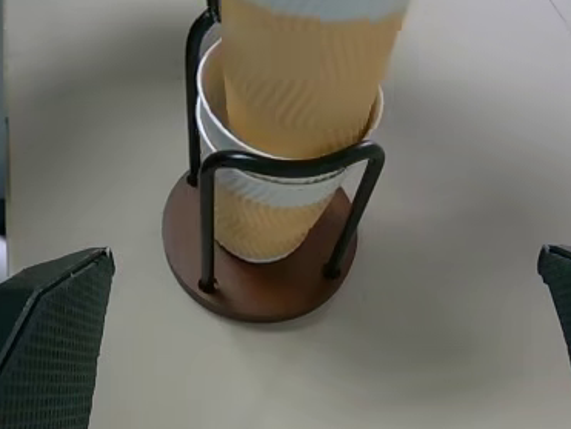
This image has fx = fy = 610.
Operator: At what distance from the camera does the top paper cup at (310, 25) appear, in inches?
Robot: ~7.1 inches
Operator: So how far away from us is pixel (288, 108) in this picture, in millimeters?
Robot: ~206 millimeters
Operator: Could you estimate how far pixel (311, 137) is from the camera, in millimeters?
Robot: ~216 millimeters
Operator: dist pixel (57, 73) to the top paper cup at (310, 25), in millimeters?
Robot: ~256 millimeters
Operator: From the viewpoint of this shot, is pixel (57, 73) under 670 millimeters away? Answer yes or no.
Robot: yes
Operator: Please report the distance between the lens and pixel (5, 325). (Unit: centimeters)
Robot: ~7.0 centimeters
